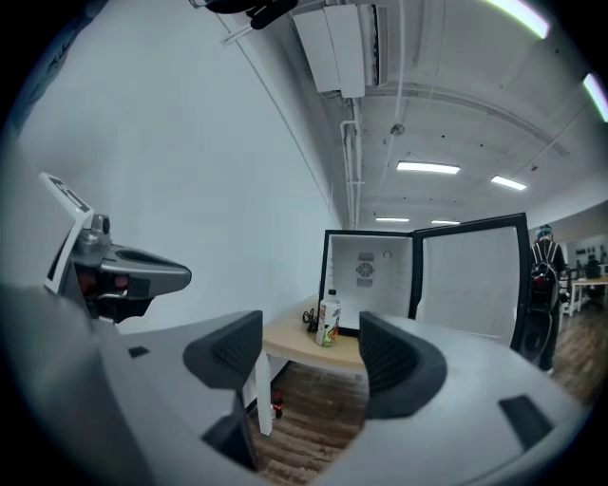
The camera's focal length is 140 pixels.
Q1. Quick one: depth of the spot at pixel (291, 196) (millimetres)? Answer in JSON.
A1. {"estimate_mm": 1182}

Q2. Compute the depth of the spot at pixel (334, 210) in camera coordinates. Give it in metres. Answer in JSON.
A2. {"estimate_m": 3.515}

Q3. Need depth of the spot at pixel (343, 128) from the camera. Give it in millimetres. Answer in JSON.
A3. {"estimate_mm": 1601}

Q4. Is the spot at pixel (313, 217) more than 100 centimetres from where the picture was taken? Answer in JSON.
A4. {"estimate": true}

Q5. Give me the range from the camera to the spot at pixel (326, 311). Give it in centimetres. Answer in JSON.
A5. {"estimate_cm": 49.4}

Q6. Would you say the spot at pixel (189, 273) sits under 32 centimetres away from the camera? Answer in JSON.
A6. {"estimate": true}

